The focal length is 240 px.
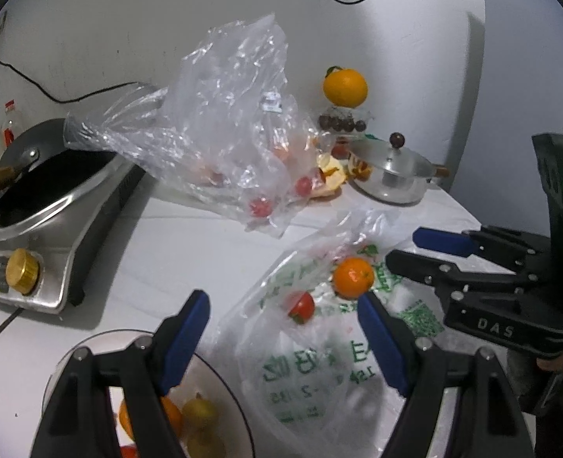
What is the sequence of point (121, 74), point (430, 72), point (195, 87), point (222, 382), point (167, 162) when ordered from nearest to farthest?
1. point (222, 382)
2. point (195, 87)
3. point (167, 162)
4. point (121, 74)
5. point (430, 72)

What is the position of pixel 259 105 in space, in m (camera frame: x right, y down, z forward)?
(-0.028, -0.158, 0.277)

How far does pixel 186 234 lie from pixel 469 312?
301 mm

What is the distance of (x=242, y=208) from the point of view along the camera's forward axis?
12.40 inches

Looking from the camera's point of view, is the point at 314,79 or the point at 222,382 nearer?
the point at 222,382

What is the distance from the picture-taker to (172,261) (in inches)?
10.09

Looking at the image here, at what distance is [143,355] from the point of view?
6.4cm

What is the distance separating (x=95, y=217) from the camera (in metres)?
0.20

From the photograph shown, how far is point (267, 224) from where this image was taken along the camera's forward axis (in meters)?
0.31

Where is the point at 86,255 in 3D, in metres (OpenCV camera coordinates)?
(-0.219, 0.028, 0.201)

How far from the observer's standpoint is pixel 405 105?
589mm

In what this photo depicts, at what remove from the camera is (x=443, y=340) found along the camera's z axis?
0.600ft

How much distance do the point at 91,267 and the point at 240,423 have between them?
257mm

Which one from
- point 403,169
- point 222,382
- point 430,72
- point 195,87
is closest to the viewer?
point 222,382

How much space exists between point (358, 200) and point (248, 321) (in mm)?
281

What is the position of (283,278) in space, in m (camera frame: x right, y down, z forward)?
(0.001, 0.042, 0.200)

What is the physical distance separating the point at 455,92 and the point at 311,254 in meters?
0.86

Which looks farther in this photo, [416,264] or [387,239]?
[387,239]

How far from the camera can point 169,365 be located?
67 mm

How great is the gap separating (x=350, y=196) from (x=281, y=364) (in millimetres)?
294

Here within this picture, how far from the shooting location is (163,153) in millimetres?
297

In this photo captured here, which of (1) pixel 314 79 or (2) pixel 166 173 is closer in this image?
(2) pixel 166 173

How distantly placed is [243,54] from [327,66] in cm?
36.1
